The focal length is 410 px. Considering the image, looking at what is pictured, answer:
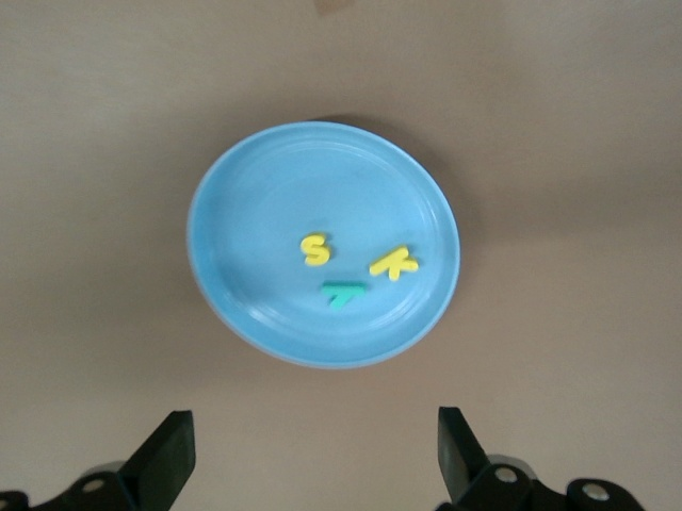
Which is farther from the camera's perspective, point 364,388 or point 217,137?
point 364,388

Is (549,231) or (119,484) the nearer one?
(119,484)

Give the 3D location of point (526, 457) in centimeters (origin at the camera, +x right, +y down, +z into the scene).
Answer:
(18.1, 19.6, 40.6)

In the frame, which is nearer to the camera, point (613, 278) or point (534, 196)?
point (534, 196)

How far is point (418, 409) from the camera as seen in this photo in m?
0.391

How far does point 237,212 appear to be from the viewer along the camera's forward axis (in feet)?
1.000

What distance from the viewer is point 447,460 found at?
0.445 feet

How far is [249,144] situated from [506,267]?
20.7 cm

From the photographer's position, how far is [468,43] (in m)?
0.247

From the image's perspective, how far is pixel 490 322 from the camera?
33.8cm

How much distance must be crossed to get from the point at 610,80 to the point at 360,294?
216mm

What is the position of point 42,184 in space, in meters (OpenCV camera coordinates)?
(-0.237, -0.059, 0.321)

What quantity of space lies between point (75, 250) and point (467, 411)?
37.7 cm

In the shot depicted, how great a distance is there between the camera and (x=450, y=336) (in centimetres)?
34.9

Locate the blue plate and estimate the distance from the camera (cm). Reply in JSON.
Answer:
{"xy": [256, 202], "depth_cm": 30.2}

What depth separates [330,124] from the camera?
0.253 m

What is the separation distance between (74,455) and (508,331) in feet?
1.664

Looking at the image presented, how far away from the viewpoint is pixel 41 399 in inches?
17.41
